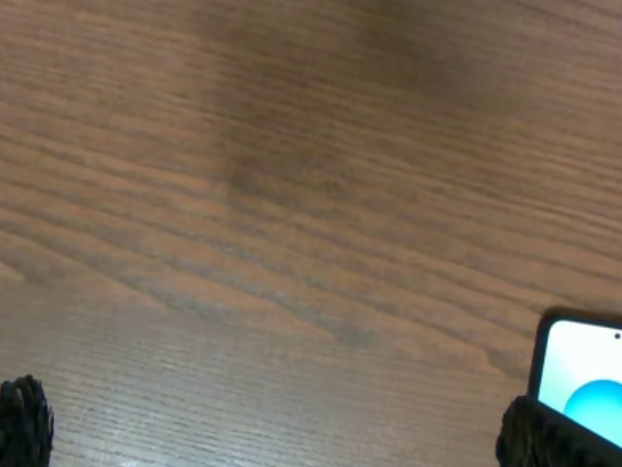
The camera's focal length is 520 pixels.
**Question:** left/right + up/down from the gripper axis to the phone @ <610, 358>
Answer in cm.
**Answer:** 17 to the right, 9 down

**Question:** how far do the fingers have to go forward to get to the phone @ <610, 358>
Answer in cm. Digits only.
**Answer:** 14

